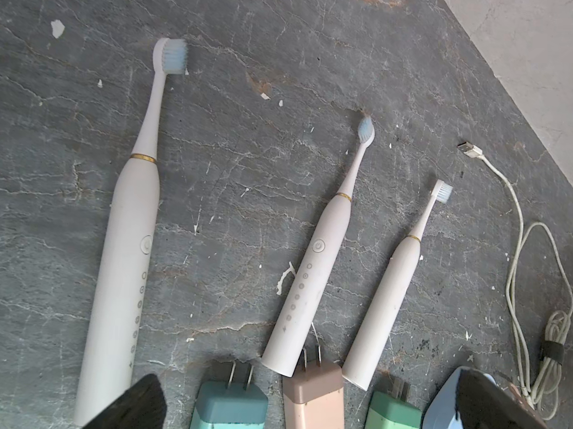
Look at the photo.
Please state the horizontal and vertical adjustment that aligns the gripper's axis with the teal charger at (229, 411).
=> You'd move 0.051 meters to the left and 0.094 meters down.
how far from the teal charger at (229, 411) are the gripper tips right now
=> I'd put it at 0.121 meters.
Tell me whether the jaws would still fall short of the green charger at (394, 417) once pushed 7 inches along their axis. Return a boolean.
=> False
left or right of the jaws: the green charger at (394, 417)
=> Right, that's it.
